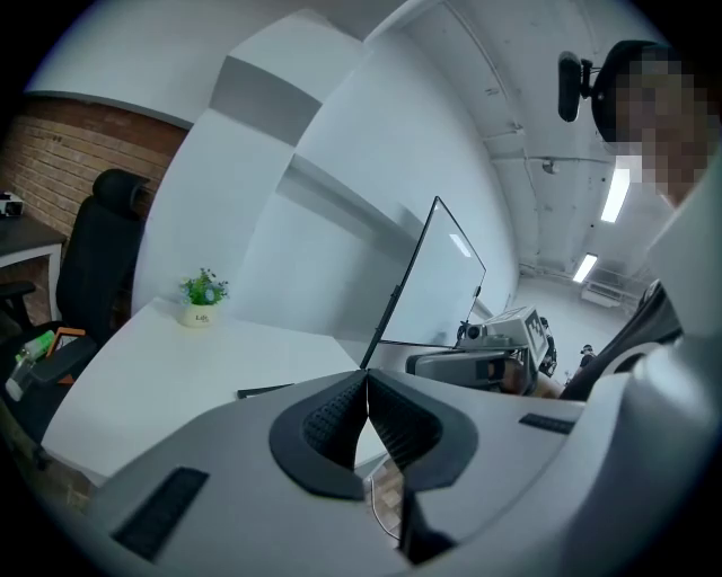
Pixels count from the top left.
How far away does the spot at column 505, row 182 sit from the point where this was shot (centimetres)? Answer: 168.4 cm
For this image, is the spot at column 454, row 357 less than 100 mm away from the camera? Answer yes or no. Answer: no
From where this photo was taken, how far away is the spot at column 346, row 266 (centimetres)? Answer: 101.1 cm
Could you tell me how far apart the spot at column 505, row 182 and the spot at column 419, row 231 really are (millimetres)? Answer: 1995 mm
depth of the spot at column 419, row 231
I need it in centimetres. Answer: 106.5 cm
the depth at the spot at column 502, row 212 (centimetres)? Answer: 199.0 cm
